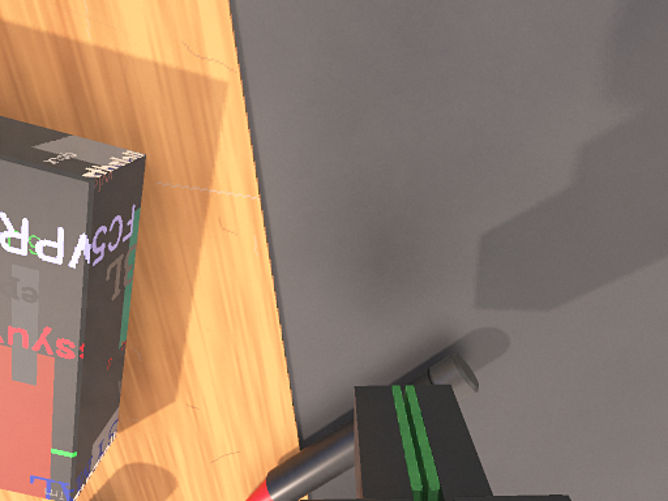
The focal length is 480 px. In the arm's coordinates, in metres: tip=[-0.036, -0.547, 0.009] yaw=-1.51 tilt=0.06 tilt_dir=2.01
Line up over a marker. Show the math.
Marker: pixel (341, 441)
Spot straight below the gripper: (390, 338)
Error right in the image ≈ -0.015 m
Error up in the image ≈ -0.029 m
Image right, in the arm's axes = (cos(yaw), sin(yaw)) = (cos(-1.51), sin(-1.51)) = (0.061, -0.998)
Image up, in the arm's axes = (-sin(yaw), cos(yaw)) = (0.998, 0.061)
Move = error right · image right + error up · image up = -0.015 · (0.061, -0.998) + (-0.029) · (0.998, 0.061) = (-0.030, 0.013) m
Goal = tip + move = (-0.036, -0.547) + (-0.030, 0.013) = (-0.066, -0.534) m
Length of the move = √((-0.030)² + 0.013²) = 0.033 m
Lined up before moving (within 0.02 m)? 0.033 ≥ 0.02, so no
